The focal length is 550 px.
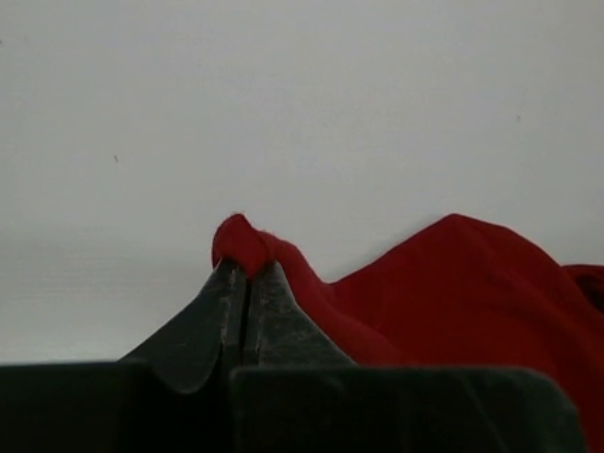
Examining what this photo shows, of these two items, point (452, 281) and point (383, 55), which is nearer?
point (452, 281)

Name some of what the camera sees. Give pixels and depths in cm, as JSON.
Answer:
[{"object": "maroon t-shirt", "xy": [484, 298], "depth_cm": 40.7}]

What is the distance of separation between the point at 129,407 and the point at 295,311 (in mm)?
64

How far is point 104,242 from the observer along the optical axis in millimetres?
391

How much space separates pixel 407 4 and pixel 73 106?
0.337m

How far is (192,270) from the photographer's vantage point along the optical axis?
0.397 m

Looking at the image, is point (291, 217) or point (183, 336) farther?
point (291, 217)

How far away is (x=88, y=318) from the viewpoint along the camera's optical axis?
37.0 cm

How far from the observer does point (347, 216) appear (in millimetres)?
441

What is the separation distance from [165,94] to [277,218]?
14.2 cm

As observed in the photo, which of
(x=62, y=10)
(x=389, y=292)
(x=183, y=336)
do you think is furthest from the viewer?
(x=62, y=10)

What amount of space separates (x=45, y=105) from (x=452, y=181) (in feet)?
1.121

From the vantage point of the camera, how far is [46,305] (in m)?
0.367

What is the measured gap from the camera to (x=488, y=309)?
40.4cm

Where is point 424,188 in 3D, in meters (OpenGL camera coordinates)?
(0.103, 0.033, -0.467)

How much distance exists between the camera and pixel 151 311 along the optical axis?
38.0cm

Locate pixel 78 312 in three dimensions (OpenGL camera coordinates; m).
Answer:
(-0.153, -0.059, -0.370)

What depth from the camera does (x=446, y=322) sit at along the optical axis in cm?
40.0
